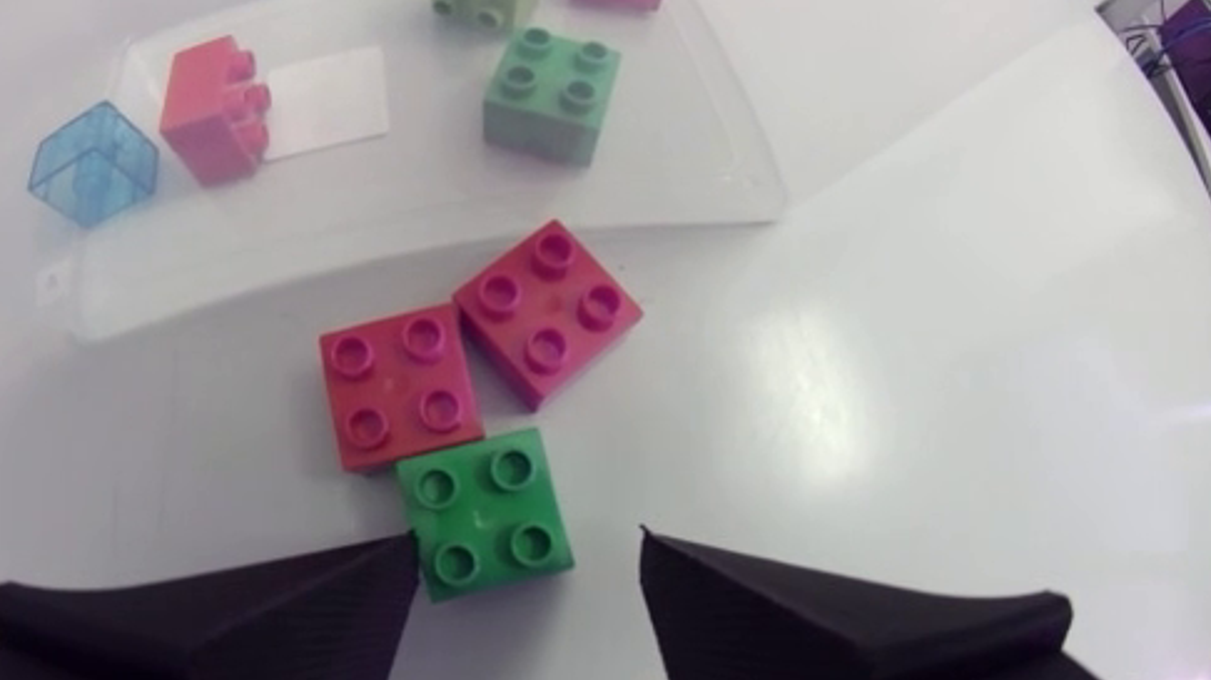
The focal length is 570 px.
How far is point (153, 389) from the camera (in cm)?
13.4
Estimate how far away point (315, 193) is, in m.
0.147
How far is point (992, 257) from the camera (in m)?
0.160
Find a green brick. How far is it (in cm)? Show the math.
Pixel: (477, 486)
Edges: (467, 446), (502, 584)
Span in pixels = √((502 - 467)² + (584 - 446)²) = 142 px
Physical span ≈ 2.9 cm
Depth = focal length × physical span / span in pixels = 570 × 2.9 / 142 = 11.6 cm
